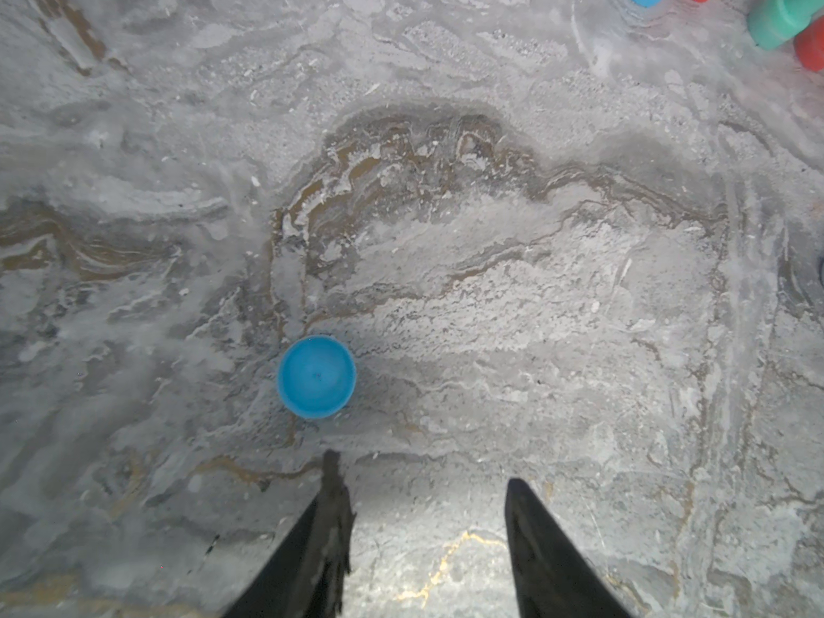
Using the gripper's own axes, the move from the fingertips to the blue cap near (316, 377) is 39 mm left, 9 mm up and 37 mm forward.
